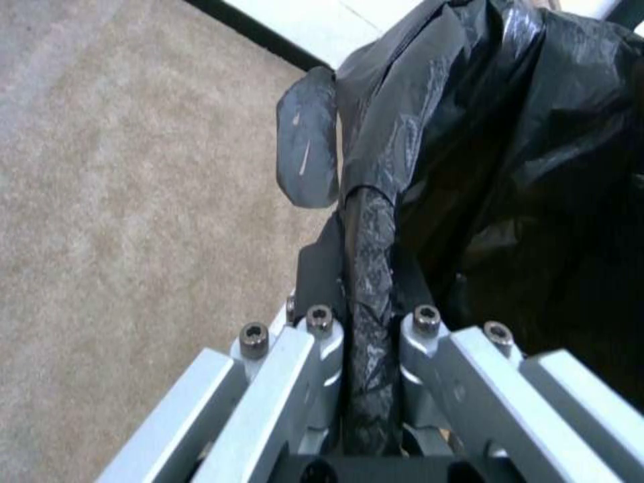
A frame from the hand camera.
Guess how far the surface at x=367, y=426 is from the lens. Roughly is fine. 85 millimetres
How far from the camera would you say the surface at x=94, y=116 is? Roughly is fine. 623 millimetres
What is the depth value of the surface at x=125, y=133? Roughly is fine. 638 millimetres
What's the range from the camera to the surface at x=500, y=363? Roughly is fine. 71 millimetres
